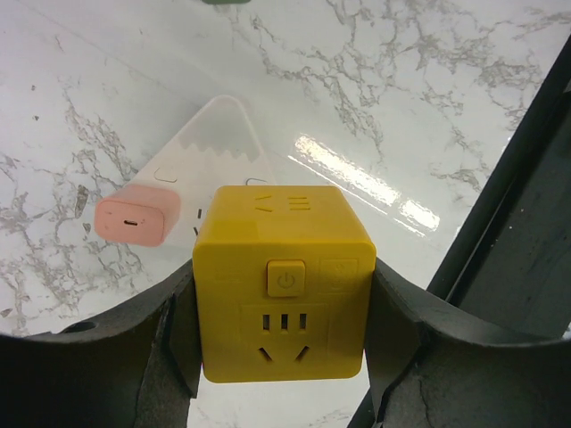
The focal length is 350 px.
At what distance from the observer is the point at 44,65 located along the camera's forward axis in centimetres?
26.7

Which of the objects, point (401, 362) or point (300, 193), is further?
point (300, 193)

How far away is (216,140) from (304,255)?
0.160 metres

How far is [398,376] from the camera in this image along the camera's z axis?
0.089 meters

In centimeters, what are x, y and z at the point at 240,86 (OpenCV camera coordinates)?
(-4.2, -10.7, 28.8)

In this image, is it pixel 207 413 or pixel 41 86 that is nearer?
pixel 41 86

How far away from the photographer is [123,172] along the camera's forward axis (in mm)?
280

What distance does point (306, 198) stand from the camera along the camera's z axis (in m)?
0.144

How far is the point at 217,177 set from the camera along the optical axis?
0.822 feet

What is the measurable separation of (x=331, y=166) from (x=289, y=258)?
20.4 centimetres

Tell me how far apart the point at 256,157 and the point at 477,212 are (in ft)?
0.719

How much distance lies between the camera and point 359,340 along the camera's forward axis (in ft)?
0.398

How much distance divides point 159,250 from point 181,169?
0.263 feet

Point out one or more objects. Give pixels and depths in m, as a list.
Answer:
- yellow plastic cube plug (284, 295): 0.112 m

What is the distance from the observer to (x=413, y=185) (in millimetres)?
315

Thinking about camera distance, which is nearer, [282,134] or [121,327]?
[121,327]

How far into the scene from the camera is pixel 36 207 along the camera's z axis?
0.273m

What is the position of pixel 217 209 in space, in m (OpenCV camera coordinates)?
(-0.027, -0.002, 0.131)
